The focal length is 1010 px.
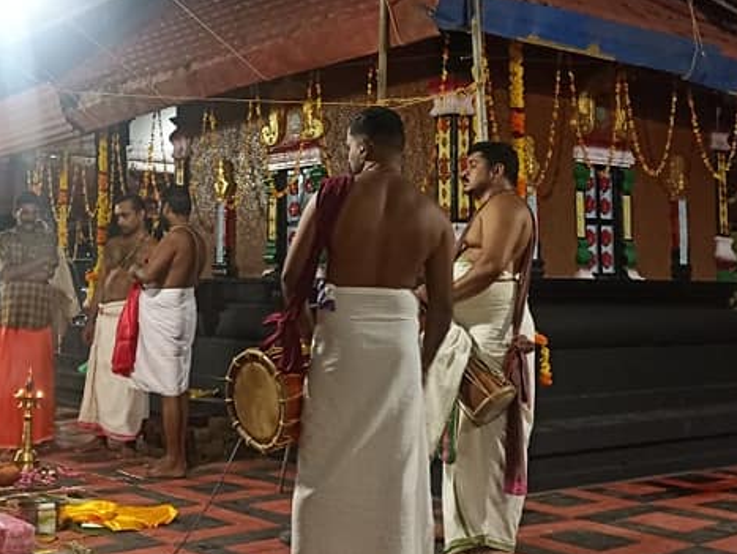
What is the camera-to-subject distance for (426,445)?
14.1 feet

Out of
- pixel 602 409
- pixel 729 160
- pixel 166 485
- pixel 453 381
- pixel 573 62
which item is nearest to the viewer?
pixel 453 381

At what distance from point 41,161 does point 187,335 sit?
7.22 metres

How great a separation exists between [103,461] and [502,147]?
4.09 metres

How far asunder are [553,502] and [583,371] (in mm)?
1725

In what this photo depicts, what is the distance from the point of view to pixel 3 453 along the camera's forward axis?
7476 millimetres

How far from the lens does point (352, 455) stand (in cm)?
411

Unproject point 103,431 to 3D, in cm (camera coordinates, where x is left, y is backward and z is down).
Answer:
(213, -804, 124)

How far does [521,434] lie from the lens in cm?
541

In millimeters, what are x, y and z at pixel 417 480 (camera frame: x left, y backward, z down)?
(-180, -4179, 801)

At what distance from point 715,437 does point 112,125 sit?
6.80m

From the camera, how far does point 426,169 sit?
29.5 ft

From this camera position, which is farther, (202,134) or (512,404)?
(202,134)

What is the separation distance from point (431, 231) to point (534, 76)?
18.5ft

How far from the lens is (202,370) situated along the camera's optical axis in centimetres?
908

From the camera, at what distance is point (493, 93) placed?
29.2ft

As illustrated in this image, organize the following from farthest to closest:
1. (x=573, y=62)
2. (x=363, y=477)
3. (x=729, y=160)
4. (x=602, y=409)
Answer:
(x=729, y=160) → (x=573, y=62) → (x=602, y=409) → (x=363, y=477)

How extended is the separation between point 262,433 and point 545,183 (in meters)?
5.74

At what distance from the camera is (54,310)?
800 centimetres

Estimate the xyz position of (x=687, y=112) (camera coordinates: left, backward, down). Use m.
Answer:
(-3.29, -11.02, -1.74)

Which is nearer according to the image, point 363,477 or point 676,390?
point 363,477

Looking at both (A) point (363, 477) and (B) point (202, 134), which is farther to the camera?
(B) point (202, 134)

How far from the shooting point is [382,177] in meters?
4.19
